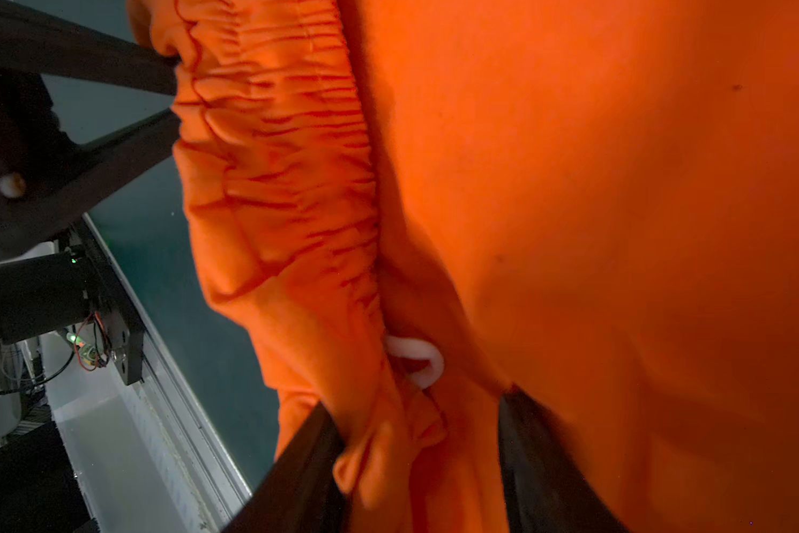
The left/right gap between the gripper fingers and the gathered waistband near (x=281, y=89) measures 3.5 centimetres to the left.
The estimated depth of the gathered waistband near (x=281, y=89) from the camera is 9.7 centimetres.
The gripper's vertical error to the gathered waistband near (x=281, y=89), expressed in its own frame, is 7.3 centimetres up.
